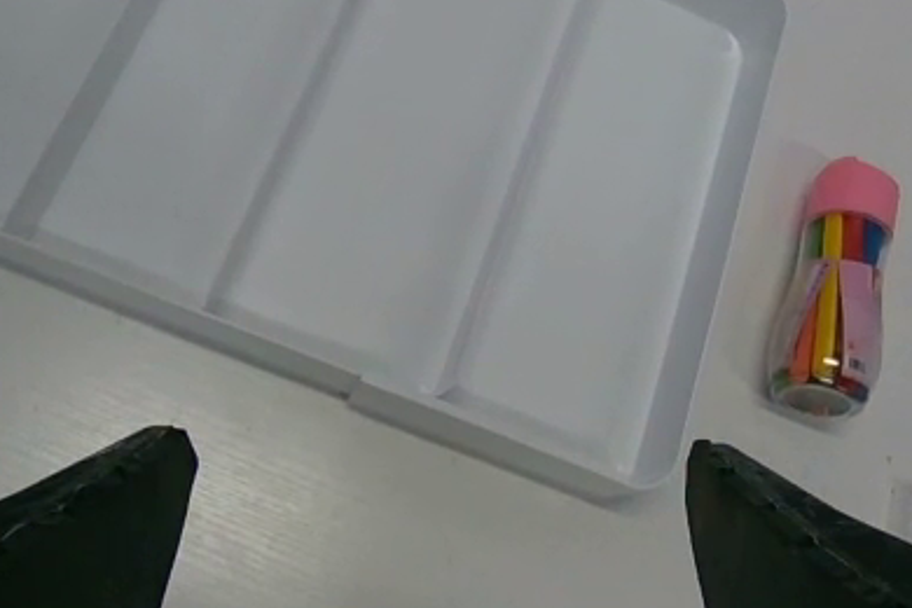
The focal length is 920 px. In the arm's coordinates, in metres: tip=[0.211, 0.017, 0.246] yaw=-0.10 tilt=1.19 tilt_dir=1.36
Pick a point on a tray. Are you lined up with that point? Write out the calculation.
Tray: pixel (300, 85)
Going straight down, the gripper lands at: (300, 557)
Offset right in the image ≈ -0.014 m
Offset up in the image ≈ 0.211 m
Image right, in the arm's axes = (cos(yaw), sin(yaw)) = (cos(-0.10), sin(-0.10)) = (0.995, -0.100)
Image up, in the arm's axes = (-sin(yaw), cos(yaw)) = (0.100, 0.995)
Move = offset right · image right + offset up · image up = -0.014 · (0.995, -0.100) + 0.211 · (0.100, 0.995) = (0.007, 0.211) m
Target = tip + move = (0.211, 0.017) + (0.007, 0.211) = (0.218, 0.228) m
Length of the move = √(0.007² + 0.211²) = 0.211 m
Lined up (within 0.02 m)? 0.211 ≥ 0.02, so no
